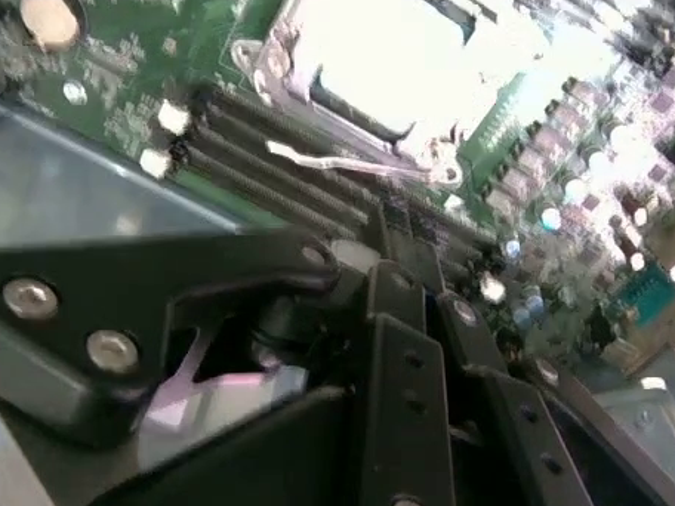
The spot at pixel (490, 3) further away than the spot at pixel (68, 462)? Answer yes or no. Yes.
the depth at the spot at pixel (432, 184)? 24.7 centimetres.
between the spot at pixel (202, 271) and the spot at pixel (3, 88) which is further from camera The spot at pixel (3, 88).
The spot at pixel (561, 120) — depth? 22.7 centimetres.
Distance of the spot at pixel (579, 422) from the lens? 10.3 centimetres.
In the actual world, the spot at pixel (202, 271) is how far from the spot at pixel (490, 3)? 16.4 centimetres.
